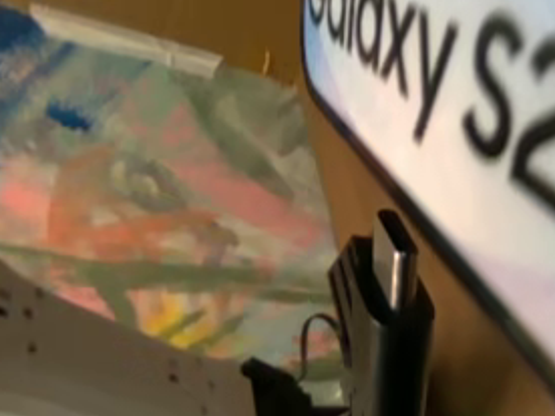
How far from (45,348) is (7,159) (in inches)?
27.85

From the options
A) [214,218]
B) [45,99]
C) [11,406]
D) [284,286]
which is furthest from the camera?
[284,286]

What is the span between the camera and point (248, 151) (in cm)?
104.1

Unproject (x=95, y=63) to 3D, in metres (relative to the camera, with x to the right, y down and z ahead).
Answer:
(-0.234, -0.189, 0.901)

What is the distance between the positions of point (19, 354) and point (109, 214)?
2.529 ft

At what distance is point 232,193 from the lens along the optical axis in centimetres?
110.2

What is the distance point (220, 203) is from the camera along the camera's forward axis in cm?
111.5

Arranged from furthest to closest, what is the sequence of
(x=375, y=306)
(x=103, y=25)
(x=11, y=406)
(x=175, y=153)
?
1. (x=175, y=153)
2. (x=103, y=25)
3. (x=11, y=406)
4. (x=375, y=306)

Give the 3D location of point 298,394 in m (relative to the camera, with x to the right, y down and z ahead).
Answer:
(0.016, 0.130, 0.453)

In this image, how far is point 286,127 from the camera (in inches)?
39.91

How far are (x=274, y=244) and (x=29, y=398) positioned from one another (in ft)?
2.824

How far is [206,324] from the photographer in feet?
4.451

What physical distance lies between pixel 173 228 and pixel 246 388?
734 mm

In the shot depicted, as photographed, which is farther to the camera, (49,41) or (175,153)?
(175,153)

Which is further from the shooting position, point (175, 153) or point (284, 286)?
point (284, 286)

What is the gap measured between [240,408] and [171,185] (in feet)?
2.264

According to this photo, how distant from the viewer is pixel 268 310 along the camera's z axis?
1340 millimetres

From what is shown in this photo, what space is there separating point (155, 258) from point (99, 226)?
121 millimetres

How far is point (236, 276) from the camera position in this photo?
125.5cm

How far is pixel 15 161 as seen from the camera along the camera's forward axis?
100.2cm

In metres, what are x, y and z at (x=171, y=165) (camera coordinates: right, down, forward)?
(-0.158, -0.065, 1.044)

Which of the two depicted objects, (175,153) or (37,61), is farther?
(175,153)

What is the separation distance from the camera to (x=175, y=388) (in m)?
0.397
